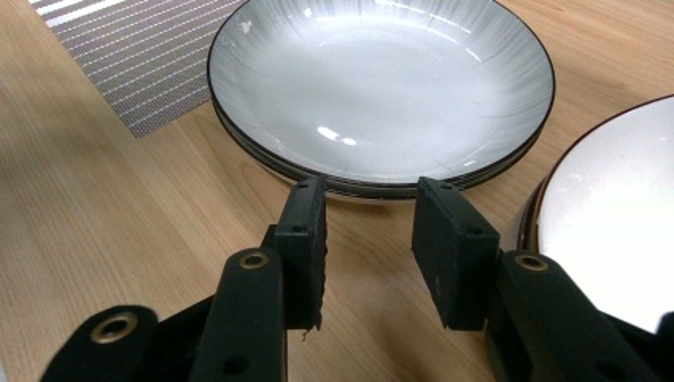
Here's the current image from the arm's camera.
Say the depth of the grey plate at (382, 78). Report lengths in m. 0.214 m
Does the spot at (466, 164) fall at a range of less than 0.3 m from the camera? yes
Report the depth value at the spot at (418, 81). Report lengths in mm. 211 mm
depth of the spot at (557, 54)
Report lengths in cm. 24.7 cm
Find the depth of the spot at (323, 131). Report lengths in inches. 7.5 in
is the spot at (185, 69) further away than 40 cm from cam no
